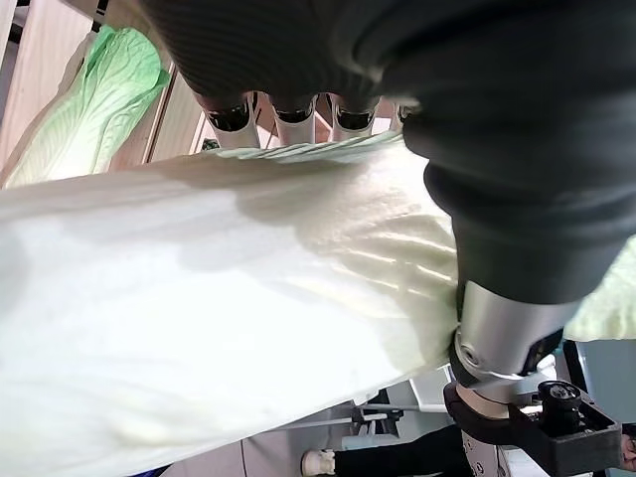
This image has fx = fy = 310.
[request] How far does the camera sit from pixel (181, 403)? Answer in a sentence.
[reply] Its depth is about 91 millimeters.
[request] Which one's nearer, pixel (33, 247) or pixel (478, 72)? Answer in a sentence.
[reply] I'd say pixel (478, 72).
[request] Am I right that pixel (215, 174) is closer to the camera than pixel (186, 362), or not?
[reply] nope
[request] what depth is pixel (36, 119) at
Answer in a sentence.
[reply] The depth is 388 millimeters.
[request] How far back from the lens is pixel (116, 430)? Answer in a sentence.
[reply] It's roughly 88 millimeters from the lens.
